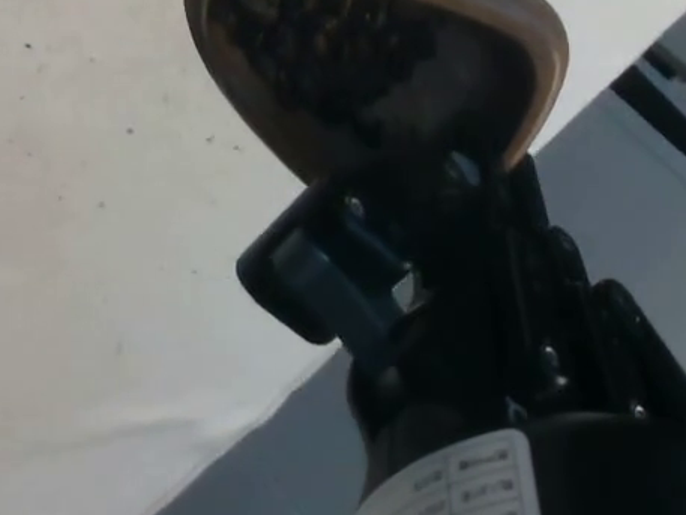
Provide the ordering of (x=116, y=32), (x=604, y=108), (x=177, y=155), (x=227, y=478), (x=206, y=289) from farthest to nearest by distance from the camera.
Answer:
(x=227, y=478), (x=604, y=108), (x=206, y=289), (x=177, y=155), (x=116, y=32)

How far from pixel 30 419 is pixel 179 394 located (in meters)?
0.136

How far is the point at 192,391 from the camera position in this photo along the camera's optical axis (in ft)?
2.379

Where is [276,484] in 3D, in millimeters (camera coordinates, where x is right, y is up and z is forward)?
(-110, -377, 1505)

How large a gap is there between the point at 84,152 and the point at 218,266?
0.570 ft

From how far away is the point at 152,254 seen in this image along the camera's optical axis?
0.548 m

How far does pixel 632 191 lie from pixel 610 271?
115mm

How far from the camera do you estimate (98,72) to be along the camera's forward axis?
16.40 inches

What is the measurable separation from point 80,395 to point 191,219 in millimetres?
159

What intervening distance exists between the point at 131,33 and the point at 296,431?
1161 millimetres

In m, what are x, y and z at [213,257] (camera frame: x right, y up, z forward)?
(-0.084, 0.000, 0.594)

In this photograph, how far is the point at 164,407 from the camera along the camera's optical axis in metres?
0.712

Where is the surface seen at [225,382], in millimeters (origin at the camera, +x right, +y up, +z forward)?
(-96, -103, 750)

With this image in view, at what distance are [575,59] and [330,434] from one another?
91.5 cm

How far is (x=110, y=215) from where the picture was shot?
1.626 ft

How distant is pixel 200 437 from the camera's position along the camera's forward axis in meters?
0.801

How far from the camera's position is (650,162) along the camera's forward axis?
1.267 m

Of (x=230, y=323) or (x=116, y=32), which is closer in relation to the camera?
(x=116, y=32)

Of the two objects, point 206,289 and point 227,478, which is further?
point 227,478

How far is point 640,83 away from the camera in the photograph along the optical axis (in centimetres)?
138.2

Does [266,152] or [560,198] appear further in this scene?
[560,198]

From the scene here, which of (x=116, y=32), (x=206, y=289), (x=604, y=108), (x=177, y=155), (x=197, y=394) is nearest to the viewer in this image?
(x=116, y=32)

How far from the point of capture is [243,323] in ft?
2.272
